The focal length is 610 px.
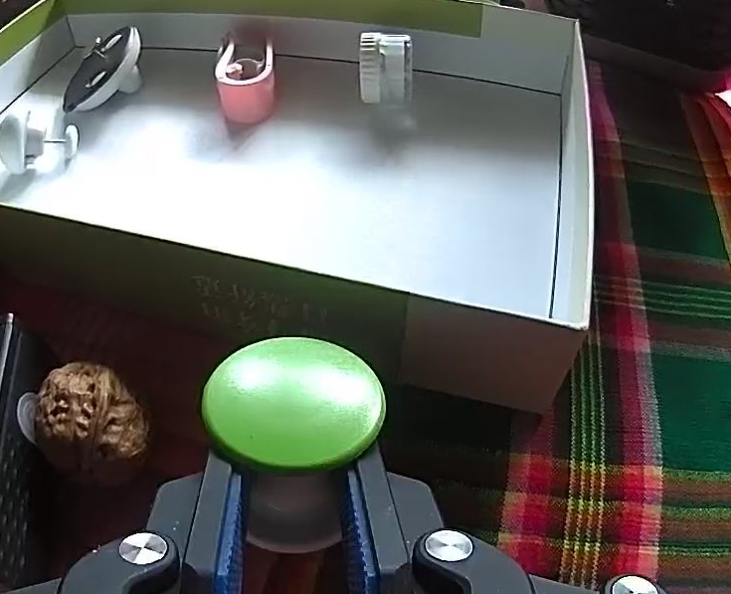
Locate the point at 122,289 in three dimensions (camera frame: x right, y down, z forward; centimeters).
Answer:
(-6.4, -0.2, 15.3)

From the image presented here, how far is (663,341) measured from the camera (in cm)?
15.8

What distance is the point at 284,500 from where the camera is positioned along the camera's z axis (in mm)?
102

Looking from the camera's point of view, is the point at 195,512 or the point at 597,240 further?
the point at 597,240

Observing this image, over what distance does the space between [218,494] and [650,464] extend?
0.339 feet

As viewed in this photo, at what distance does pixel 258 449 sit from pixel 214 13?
209 mm

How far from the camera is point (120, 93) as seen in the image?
237 mm

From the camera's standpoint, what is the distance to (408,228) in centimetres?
18.4

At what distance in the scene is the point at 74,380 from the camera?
0.402 feet

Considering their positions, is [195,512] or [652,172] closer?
[195,512]

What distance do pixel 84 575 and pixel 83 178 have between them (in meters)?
0.168

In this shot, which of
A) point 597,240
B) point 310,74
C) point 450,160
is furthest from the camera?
point 310,74

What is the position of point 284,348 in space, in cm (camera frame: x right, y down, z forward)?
(-1.5, 1.0, 11.8)

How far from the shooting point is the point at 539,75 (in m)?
0.225

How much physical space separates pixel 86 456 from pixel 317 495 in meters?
0.052

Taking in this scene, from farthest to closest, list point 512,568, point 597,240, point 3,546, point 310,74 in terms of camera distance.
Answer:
point 310,74
point 597,240
point 3,546
point 512,568

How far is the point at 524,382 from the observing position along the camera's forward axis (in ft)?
0.443

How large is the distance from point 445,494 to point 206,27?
0.709 ft

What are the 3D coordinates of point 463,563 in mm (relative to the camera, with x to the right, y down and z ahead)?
(14, 37, 79)

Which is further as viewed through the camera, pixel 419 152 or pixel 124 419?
pixel 419 152

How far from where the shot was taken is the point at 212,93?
0.233m

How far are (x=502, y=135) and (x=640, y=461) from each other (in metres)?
0.126

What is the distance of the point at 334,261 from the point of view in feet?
0.577
